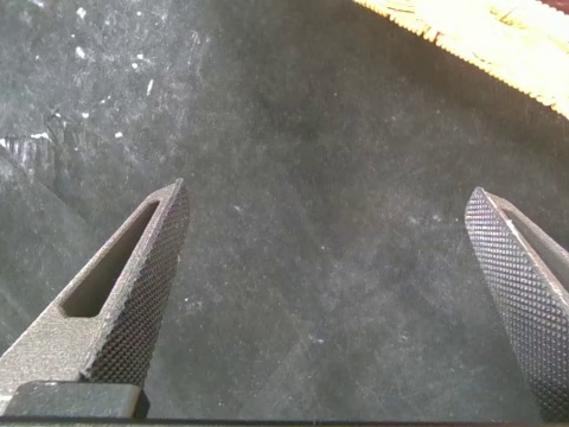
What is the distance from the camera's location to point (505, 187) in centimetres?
19.7

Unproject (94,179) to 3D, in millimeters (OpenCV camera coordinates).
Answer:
(-139, -25, 287)

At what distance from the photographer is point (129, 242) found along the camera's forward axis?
104mm

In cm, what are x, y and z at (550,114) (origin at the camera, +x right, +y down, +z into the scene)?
(13.6, -5.1, 19.1)

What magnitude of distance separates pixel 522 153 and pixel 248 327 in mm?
186

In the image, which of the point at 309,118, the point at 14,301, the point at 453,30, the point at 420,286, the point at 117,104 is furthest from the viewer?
the point at 14,301

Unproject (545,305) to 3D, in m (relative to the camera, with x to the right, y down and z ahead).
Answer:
(0.059, 0.021, 0.083)

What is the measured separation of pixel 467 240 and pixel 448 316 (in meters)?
0.043

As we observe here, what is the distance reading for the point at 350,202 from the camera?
224mm

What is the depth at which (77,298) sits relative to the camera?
8.9 cm

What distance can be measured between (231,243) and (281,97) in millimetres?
97

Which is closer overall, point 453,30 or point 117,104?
point 453,30

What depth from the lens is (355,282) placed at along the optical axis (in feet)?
0.732

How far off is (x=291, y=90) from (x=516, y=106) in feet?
0.411

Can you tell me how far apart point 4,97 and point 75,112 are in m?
0.075

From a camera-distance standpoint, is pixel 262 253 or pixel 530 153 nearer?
pixel 530 153

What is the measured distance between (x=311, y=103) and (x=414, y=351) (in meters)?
0.156

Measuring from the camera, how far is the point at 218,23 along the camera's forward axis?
255mm

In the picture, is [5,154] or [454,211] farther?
[5,154]

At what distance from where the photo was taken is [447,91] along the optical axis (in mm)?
207

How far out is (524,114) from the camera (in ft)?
0.638

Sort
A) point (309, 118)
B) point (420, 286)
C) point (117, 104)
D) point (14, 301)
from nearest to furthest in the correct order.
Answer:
point (420, 286), point (309, 118), point (117, 104), point (14, 301)

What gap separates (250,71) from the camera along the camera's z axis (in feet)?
0.807
